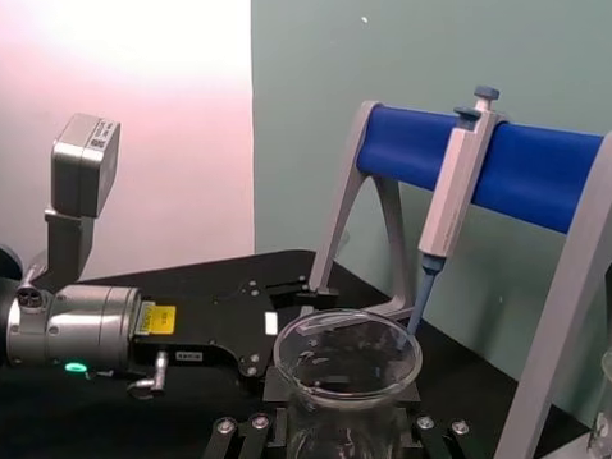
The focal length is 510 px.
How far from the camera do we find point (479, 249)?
1.801 feet

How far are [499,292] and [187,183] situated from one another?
70.6cm

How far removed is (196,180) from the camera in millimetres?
1053

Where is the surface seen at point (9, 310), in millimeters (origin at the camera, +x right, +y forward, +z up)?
(-187, 319, -51)

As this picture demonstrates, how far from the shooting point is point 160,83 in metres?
0.968

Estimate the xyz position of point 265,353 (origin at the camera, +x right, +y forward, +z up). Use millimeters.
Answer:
(-27, 336, -82)

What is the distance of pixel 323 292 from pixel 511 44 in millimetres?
303

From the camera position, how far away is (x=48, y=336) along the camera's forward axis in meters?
0.320

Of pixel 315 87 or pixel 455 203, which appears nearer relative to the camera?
pixel 455 203

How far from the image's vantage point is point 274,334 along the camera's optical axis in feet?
1.147

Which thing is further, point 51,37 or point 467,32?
point 51,37

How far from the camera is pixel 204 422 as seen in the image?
1.458ft

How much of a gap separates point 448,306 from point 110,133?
18.14 inches

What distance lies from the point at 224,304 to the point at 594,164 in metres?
0.265

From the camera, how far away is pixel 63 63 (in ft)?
2.947

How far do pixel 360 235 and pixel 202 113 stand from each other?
45.8cm

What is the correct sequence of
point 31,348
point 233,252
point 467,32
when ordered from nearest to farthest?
1. point 31,348
2. point 467,32
3. point 233,252

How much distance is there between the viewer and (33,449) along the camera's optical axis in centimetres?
41.1

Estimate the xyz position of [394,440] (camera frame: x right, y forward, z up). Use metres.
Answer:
(0.025, 0.142, -0.060)

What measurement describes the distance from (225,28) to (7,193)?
0.515 meters

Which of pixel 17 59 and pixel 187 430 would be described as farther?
pixel 17 59

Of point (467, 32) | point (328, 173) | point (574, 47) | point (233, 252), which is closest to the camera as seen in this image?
point (574, 47)

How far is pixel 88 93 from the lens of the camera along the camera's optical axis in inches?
36.57
